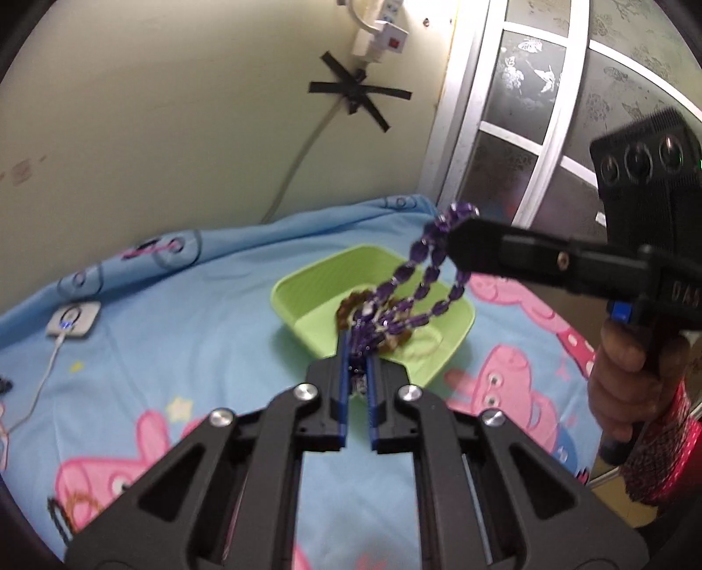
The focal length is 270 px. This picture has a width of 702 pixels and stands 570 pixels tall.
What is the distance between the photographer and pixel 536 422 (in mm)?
229

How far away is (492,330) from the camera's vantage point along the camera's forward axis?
1.091 feet

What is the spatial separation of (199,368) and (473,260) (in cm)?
25.6

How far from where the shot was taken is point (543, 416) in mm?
234

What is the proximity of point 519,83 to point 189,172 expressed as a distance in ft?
2.107

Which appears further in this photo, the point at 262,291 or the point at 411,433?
the point at 262,291

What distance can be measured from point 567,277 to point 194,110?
372 millimetres

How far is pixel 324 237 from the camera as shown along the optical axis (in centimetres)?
42.8

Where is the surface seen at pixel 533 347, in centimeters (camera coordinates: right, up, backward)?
(25.6, -10.0, -31.7)

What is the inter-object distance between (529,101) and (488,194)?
9.98 inches

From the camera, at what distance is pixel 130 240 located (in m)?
0.267

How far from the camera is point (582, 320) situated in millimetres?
421

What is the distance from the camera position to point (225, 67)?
226 millimetres

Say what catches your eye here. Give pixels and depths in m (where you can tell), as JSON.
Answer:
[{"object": "white charger puck", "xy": [75, 322]}, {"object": "green tray", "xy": [307, 285], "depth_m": 0.299}, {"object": "blue cartoon bedsheet", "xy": [176, 351], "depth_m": 0.231}]

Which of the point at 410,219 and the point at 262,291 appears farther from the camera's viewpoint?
the point at 410,219

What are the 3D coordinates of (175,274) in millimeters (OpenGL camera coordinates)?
(-236, 5, -302)

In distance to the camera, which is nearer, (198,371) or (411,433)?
(411,433)

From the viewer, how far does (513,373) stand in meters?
0.280
